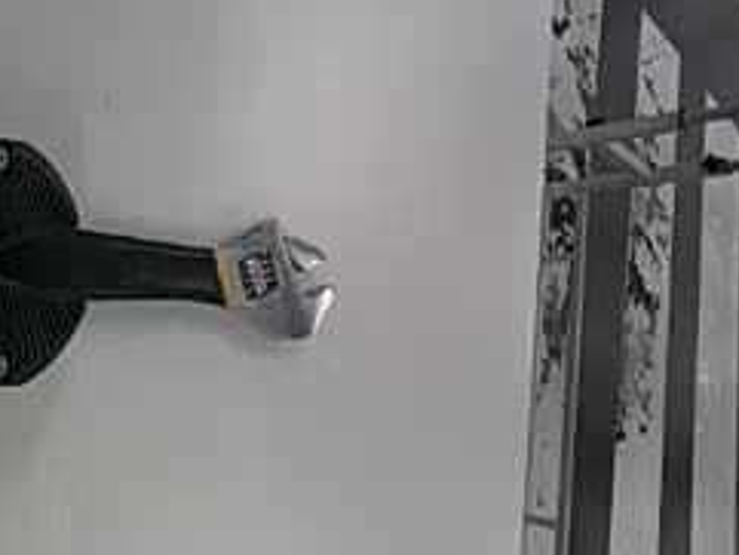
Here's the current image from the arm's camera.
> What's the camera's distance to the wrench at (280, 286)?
Approx. 10.4 inches
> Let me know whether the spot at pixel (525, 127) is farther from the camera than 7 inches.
Yes
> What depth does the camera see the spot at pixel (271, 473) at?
Approx. 11.0 inches
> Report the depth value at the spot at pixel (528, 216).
Approx. 17.5 inches
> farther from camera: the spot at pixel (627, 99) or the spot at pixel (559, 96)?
The spot at pixel (627, 99)
